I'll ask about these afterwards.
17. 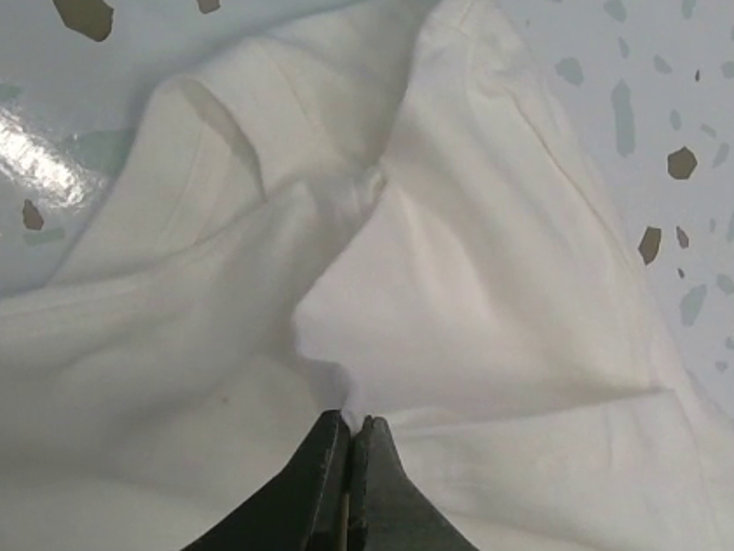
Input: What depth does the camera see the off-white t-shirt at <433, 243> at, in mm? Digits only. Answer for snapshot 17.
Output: 231
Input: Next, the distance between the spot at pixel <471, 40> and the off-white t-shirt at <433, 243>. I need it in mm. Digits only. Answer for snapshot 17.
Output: 69
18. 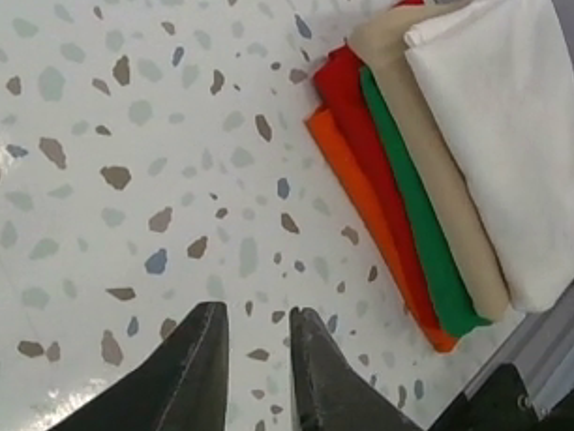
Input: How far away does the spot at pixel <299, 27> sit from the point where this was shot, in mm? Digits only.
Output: 569
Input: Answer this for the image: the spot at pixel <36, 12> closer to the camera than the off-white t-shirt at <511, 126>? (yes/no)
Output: yes
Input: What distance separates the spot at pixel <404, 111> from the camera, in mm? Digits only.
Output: 516
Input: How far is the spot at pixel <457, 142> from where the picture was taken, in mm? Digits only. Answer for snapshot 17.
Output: 224
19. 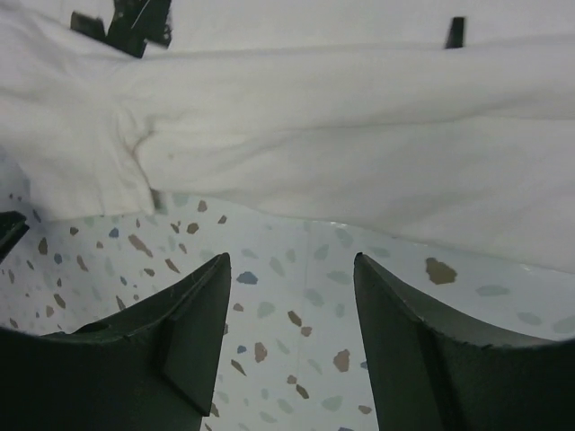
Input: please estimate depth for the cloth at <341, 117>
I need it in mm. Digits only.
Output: 211
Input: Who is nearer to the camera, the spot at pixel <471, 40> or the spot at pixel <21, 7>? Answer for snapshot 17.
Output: spot at pixel <21, 7>
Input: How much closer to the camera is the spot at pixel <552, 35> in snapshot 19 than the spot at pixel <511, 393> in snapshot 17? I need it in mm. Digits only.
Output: 80
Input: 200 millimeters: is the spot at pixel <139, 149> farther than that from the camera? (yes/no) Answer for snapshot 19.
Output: yes
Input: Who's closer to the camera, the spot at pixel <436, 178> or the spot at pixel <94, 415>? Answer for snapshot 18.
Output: spot at pixel <94, 415>
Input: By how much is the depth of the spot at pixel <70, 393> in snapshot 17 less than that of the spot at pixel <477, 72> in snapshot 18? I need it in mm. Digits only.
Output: 322
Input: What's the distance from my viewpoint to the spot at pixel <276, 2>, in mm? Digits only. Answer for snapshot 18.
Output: 558
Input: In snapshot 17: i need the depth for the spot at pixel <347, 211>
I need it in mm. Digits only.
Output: 224
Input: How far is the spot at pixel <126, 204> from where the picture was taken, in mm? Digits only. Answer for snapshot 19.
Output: 313
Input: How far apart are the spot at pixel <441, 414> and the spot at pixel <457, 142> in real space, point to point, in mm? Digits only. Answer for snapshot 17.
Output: 91
